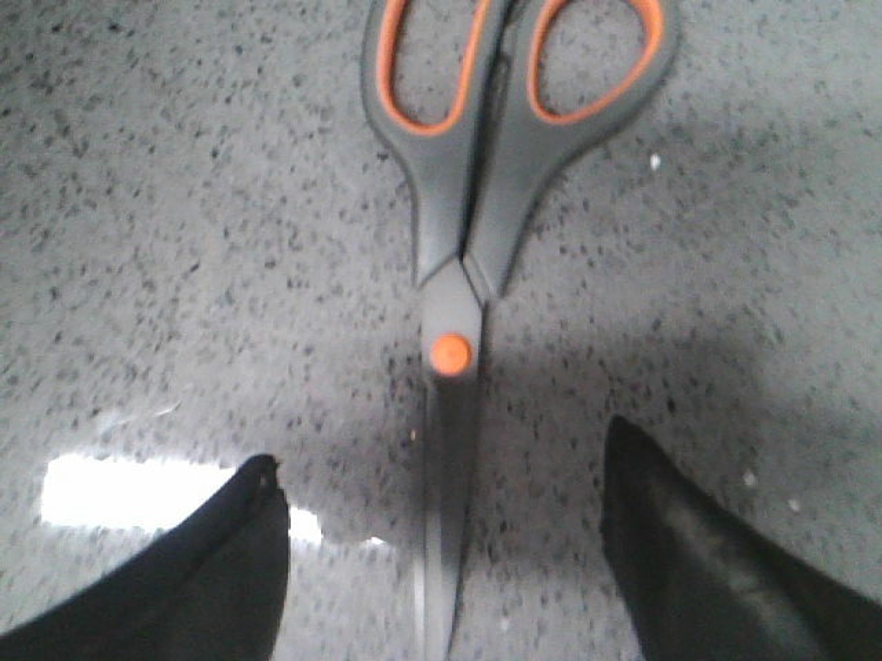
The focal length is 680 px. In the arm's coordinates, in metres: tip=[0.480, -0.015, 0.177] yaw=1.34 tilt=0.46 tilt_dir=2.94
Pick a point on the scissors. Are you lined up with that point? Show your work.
Scissors: pixel (470, 212)
Where the gripper would land: (455, 462)
Offset right in the image ≈ 0.005 m
Offset up in the image ≈ 0.063 m
Image right, in the arm's axes = (cos(yaw), sin(yaw)) = (cos(1.34), sin(1.34)) = (0.229, 0.973)
Image up, in the arm's axes = (-sin(yaw), cos(yaw)) = (-0.973, 0.229)
Move = offset right × image right + offset up × image up = 0.005 × (0.229, 0.973) + 0.063 × (-0.973, 0.229) = (-0.060, 0.019) m
Goal = tip + move = (0.480, -0.015) + (-0.060, 0.019) = (0.420, 0.004) m
Distance to move = √((-0.060)² + 0.019²) = 0.063 m
Lined up (within 0.02 m)? 0.063 ≥ 0.02, so no
